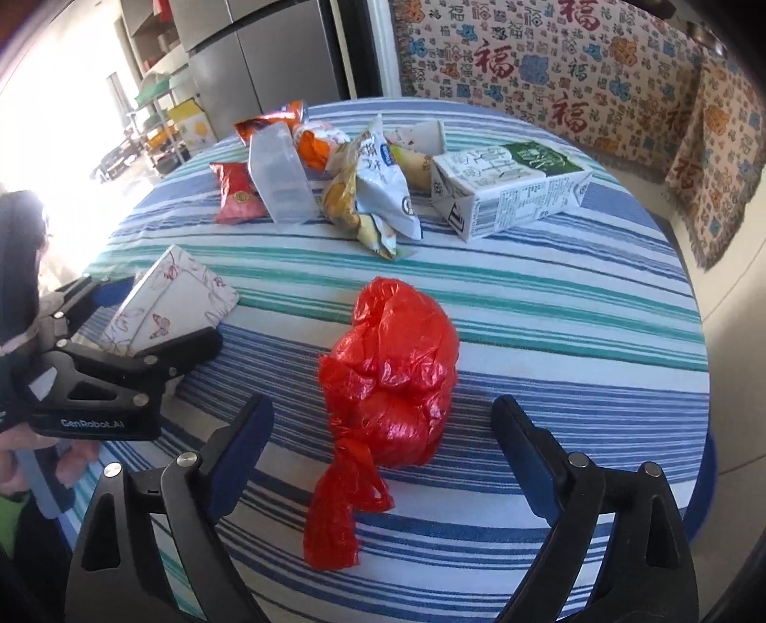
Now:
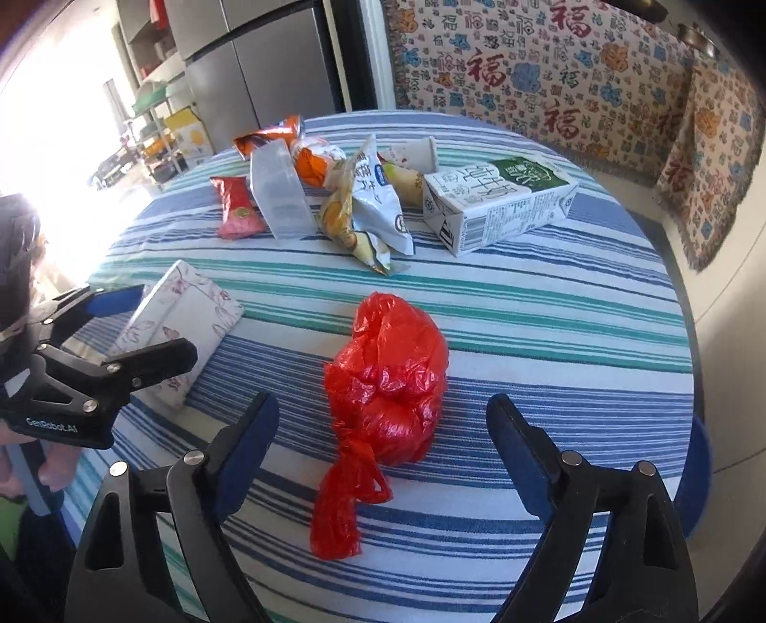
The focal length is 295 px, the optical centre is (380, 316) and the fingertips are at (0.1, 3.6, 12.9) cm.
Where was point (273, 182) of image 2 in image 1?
[273, 164]
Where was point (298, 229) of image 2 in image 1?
[299, 213]
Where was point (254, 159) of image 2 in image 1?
[254, 142]
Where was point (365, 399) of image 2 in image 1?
[364, 395]
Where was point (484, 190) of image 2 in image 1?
[496, 173]
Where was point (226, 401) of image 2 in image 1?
[221, 396]
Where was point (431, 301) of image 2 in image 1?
[439, 288]
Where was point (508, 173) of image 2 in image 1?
[520, 157]
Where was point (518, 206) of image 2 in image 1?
[532, 190]
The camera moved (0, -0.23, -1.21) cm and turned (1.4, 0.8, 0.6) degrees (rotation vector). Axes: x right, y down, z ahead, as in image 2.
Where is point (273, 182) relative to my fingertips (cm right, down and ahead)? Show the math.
Same point in image 1: (273, 164)
Lens distortion: too large to triangulate
Depth ≈ 16.6 cm
Right of the camera ≈ -6.8 cm
Down from the camera ≈ -8.6 cm
Offset = (right, down, depth) - fingertips = (-6.8, -8.6, 16.6) - (0.1, 3.6, 12.9) = (-6.9, -12.2, 3.7) cm
Is that point where the fingertips would close? no
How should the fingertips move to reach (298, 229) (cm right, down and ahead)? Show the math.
Same point in image 1: (299, 213)
Lens distortion: small
Without the rotation = (299, 213) rotated by (-1.4, -0.8, -0.6) degrees = (294, 222)
Disparity in y = 222 - 229 = -7 px, too small to triangulate
Depth ≈ 19.5 cm
Right of the camera ≈ -5.7 cm
Down from the camera ≈ -6.1 cm
Offset = (right, down, depth) - fingertips = (-5.7, -6.1, 19.5) - (0.1, 3.6, 12.9) = (-5.8, -9.7, 6.6) cm
Is that point where the fingertips would close? no
